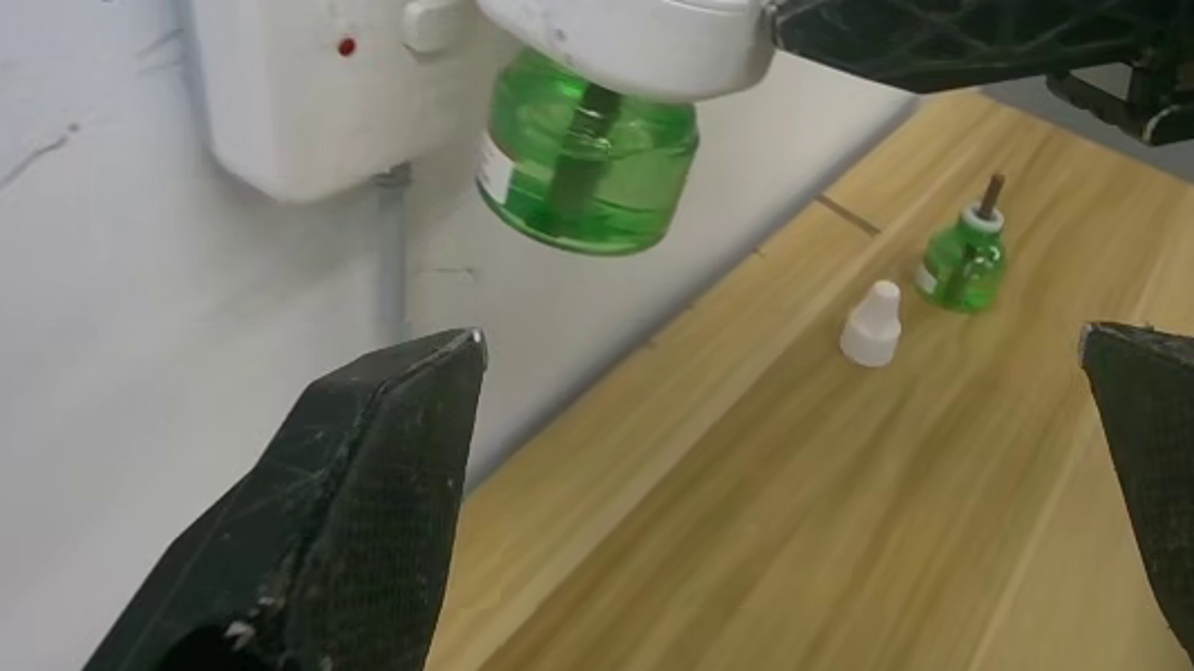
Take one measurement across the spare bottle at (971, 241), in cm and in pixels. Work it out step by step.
True size ≈ 3.6 cm
Edge pixels: (933, 235), (1002, 246)
Apparent size = sqrt((1002 - 933)^2 + (246 - 235)^2) = 70 px
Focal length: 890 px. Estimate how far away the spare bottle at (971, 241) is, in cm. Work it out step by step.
Distance = focal length * true size / apparent size = 890 * 3.6 / 70 = 45.8 cm
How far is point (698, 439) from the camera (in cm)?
38.5
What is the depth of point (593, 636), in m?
0.311
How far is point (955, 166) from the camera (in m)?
0.583
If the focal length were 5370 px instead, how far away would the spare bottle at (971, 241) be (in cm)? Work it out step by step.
Distance = focal length * true size / apparent size = 5370 * 3.6 / 70 = 276.2 cm
